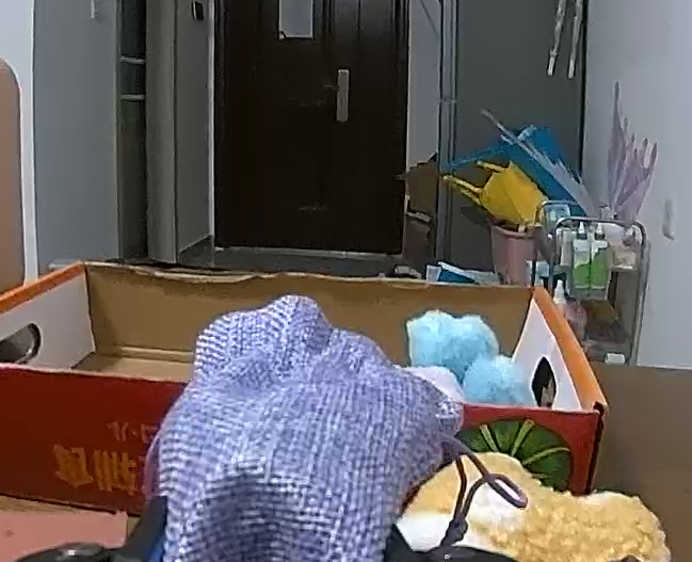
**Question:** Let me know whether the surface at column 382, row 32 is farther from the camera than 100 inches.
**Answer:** yes

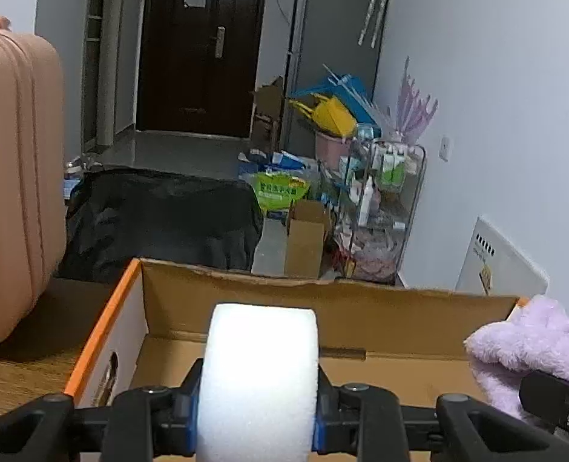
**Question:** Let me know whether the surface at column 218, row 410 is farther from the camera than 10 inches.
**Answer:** no

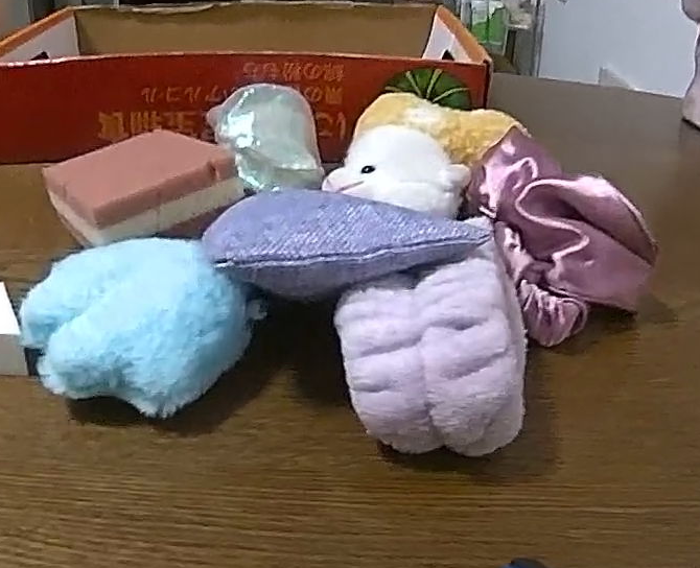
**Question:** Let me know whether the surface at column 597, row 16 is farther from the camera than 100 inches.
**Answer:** no

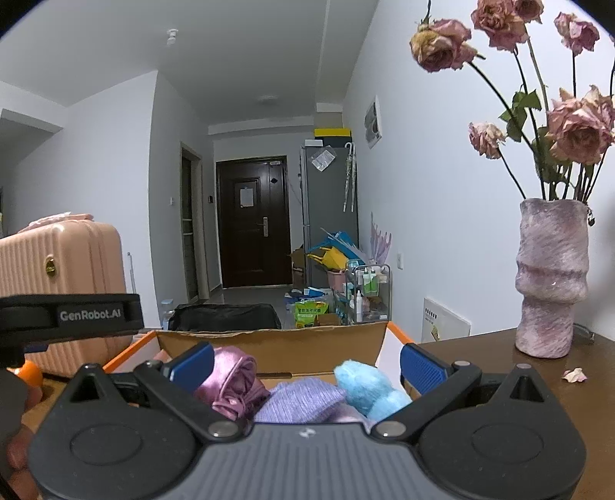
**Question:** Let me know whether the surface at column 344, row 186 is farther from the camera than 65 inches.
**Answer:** yes

